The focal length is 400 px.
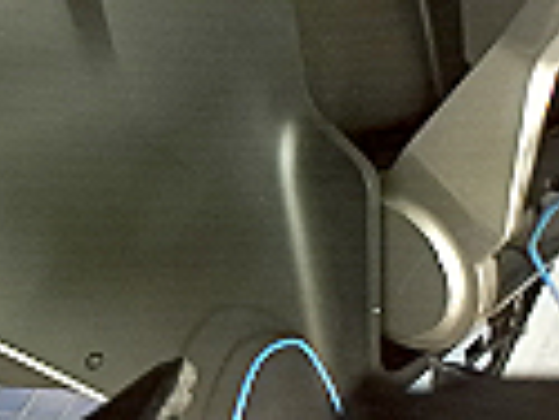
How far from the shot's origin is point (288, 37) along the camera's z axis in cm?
25.9

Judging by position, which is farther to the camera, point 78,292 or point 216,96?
point 216,96

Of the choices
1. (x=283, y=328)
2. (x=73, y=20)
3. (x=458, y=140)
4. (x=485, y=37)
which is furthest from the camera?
(x=485, y=37)

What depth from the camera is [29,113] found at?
0.168m

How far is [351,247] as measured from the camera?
26.9 cm

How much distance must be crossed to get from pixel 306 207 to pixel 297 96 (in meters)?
0.073

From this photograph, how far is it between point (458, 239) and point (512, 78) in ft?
0.287

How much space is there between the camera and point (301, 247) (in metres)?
0.276

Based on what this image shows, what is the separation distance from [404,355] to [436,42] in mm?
280

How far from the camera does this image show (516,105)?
212 millimetres

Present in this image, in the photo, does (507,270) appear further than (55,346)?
Yes

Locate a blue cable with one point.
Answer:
[547,270]

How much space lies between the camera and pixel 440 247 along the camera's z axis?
244mm

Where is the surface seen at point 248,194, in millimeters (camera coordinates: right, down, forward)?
(-20, -10, 250)

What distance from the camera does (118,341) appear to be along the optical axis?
0.203 meters

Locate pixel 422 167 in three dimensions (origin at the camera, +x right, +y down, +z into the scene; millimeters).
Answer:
(82, -25, 244)

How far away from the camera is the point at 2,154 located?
0.162 meters

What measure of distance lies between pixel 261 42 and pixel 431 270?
172 mm
